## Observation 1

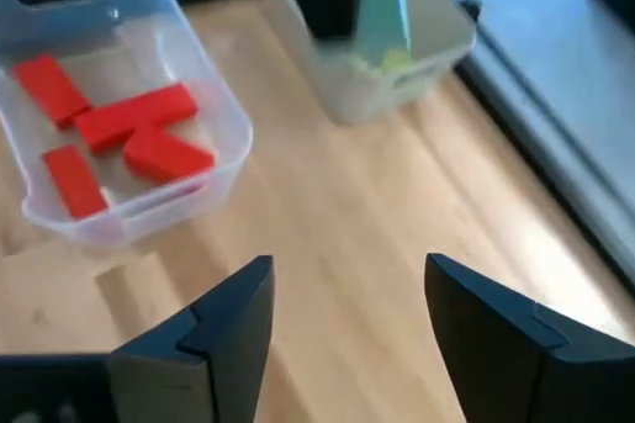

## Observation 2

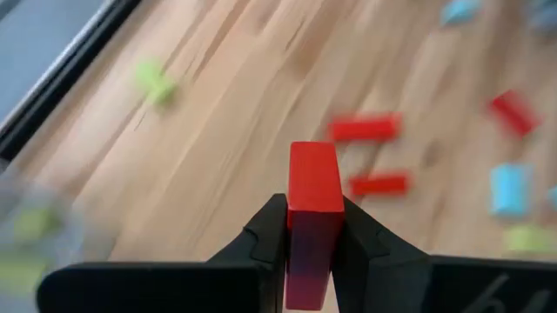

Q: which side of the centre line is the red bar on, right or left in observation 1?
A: left
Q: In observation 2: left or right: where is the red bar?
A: right
